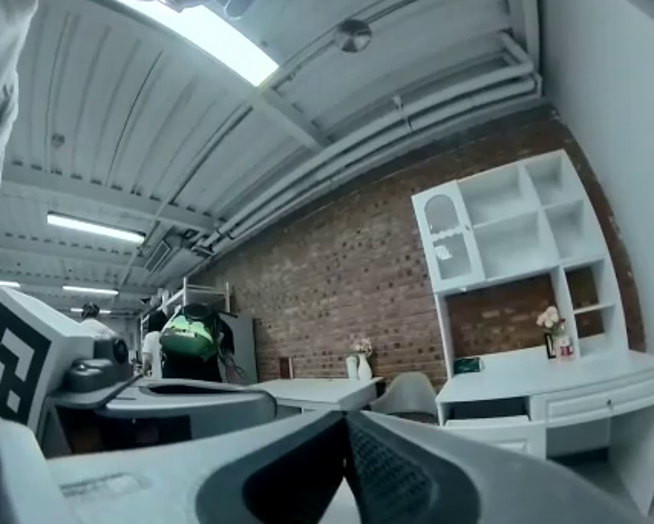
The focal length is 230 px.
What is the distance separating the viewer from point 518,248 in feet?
3.958

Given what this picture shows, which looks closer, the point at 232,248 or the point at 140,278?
the point at 232,248

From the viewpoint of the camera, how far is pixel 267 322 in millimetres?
2539

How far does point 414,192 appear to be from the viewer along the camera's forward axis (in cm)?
181.6

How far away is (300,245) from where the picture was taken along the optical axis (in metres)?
2.449

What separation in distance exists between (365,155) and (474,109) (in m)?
0.969

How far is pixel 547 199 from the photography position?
1115 mm

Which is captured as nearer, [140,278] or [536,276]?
[536,276]

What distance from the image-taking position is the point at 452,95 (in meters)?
1.330

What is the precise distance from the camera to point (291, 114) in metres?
1.767

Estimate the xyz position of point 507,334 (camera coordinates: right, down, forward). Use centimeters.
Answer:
(117.3, 44.9, 119.0)

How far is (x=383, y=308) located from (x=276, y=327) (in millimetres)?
1260

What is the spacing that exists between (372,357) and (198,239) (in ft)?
9.315

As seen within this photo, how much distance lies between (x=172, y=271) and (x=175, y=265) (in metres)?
0.309

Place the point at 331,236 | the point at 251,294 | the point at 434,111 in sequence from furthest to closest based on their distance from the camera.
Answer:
the point at 251,294
the point at 331,236
the point at 434,111

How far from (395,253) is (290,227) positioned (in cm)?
130.2

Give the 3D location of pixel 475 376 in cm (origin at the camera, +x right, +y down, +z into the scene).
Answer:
(83.6, 63.0, 104.3)

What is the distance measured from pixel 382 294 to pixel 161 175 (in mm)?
2597

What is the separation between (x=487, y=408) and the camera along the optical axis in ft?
2.883

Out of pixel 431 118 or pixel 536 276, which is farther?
pixel 431 118

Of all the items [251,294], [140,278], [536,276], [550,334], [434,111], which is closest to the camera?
[550,334]

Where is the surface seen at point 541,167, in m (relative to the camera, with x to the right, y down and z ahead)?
(1.307, -0.634, 1.062)

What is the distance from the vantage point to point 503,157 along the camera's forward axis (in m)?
1.422
